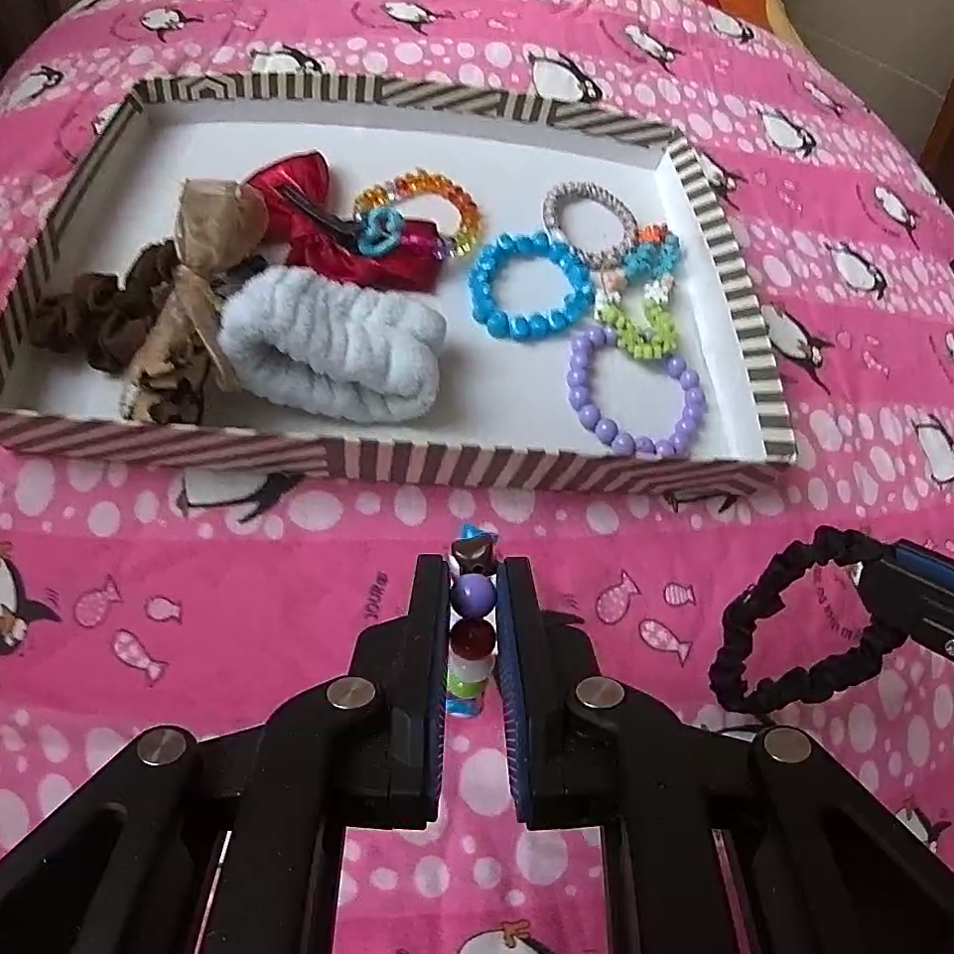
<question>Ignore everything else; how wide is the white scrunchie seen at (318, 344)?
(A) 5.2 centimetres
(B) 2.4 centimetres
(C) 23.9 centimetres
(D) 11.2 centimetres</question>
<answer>(A) 5.2 centimetres</answer>
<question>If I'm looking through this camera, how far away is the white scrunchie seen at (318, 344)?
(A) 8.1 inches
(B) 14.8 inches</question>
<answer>(A) 8.1 inches</answer>
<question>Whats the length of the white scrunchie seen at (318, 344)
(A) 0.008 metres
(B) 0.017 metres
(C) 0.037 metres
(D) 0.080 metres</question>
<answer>(D) 0.080 metres</answer>
